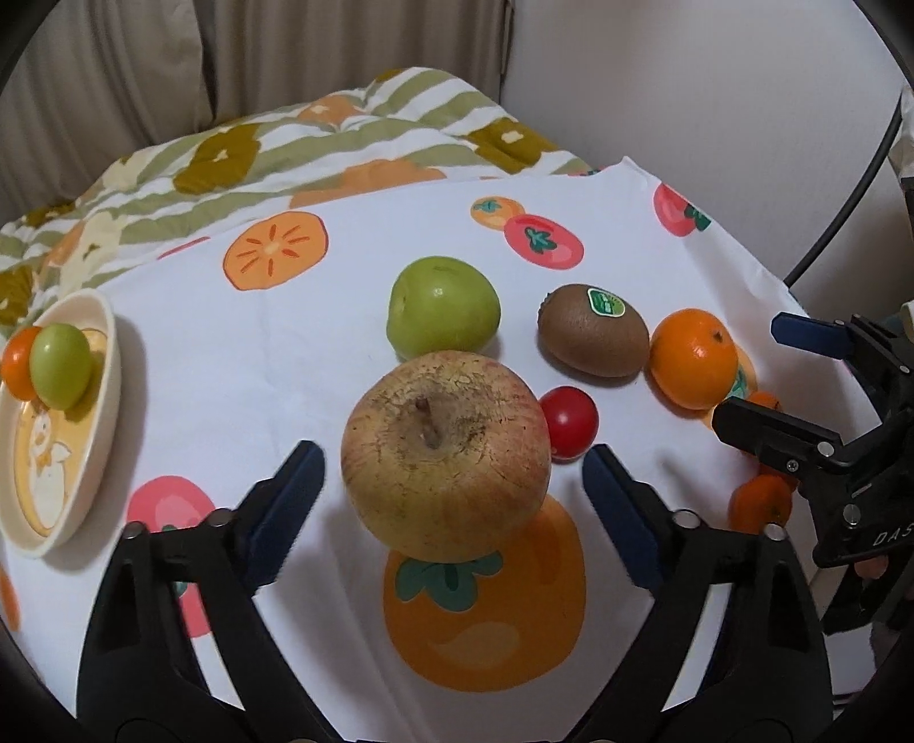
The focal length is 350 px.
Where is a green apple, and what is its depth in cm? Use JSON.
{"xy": [443, 312], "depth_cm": 14.6}
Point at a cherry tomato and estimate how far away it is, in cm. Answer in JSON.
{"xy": [569, 423], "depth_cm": 13.9}
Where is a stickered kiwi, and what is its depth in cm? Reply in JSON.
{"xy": [594, 338], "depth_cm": 15.7}
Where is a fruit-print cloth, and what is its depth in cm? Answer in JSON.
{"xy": [320, 355], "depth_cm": 17.4}
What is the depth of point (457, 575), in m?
0.122
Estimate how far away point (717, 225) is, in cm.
22.0
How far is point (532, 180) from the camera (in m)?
0.295
